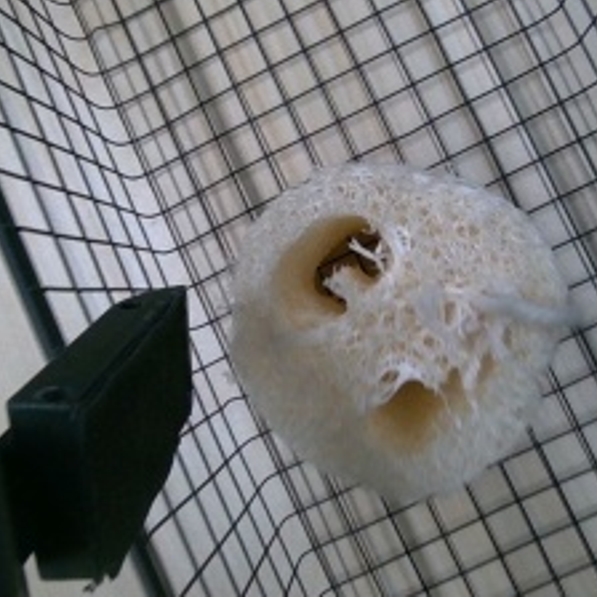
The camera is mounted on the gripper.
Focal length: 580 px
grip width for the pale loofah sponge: 6cm.
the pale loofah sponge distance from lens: 10cm.
